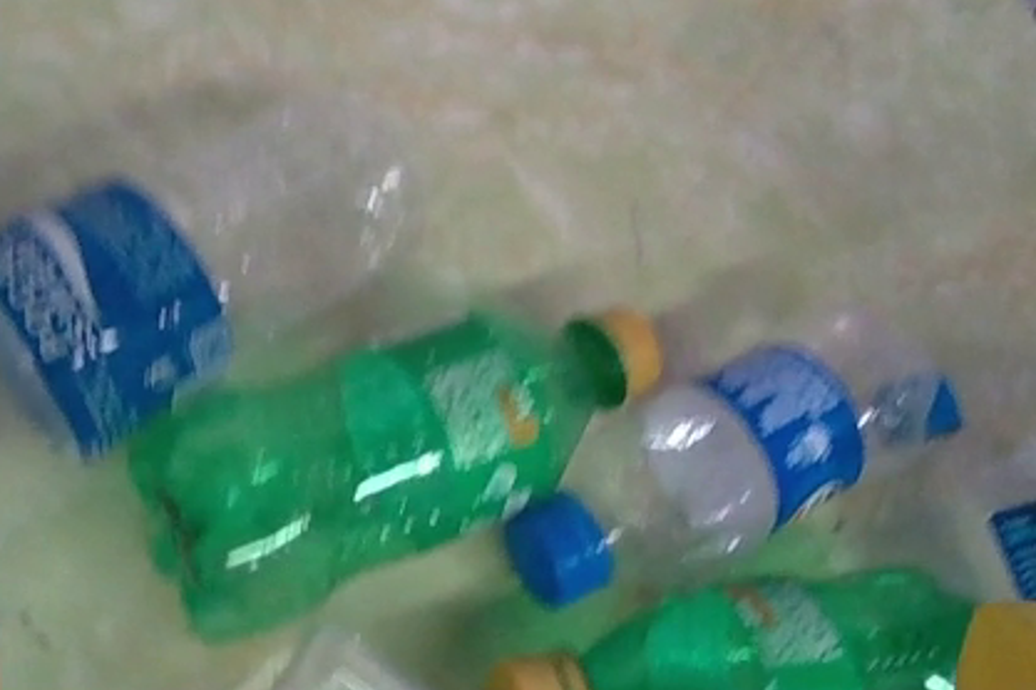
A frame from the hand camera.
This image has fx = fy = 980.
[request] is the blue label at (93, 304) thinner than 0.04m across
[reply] no
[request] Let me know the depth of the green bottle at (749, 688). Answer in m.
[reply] Somewhere near 0.256m.
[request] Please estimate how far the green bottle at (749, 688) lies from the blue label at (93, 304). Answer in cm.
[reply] It comes to 19.3cm.
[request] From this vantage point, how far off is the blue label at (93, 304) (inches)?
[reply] Maybe 8.9in.
